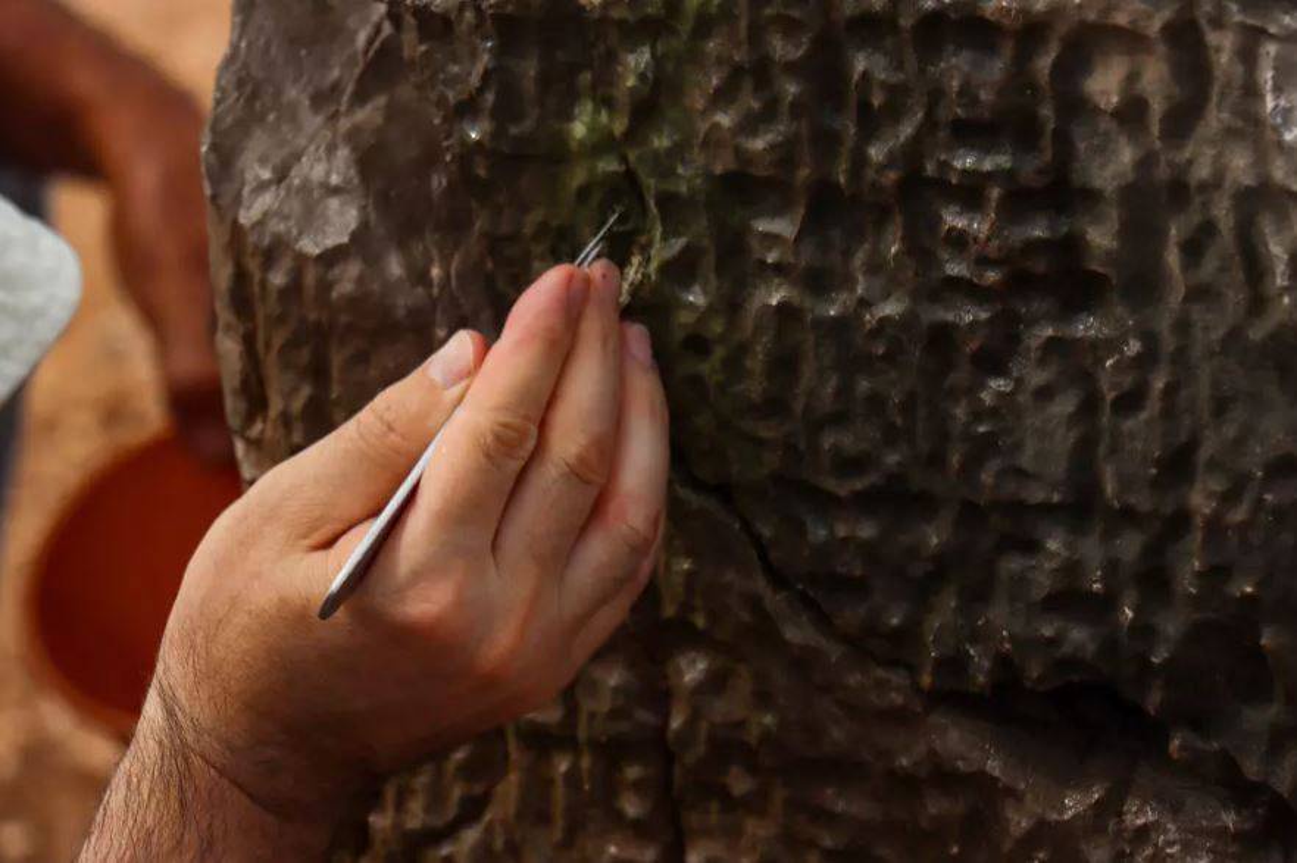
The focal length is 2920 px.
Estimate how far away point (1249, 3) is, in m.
0.811
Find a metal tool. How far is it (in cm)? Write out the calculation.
Location: (411, 484)
Edges: (319, 616), (619, 210)
Span in the image = √((619 − 319)² + (616 − 210)²) = 505 px
Real span ≈ 14.5 cm
Distance from the camera = focal length × real span / span in the image = 2920 × 14.5 / 505 = 83.8 cm
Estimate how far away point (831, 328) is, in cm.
89.6
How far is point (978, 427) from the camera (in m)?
0.888
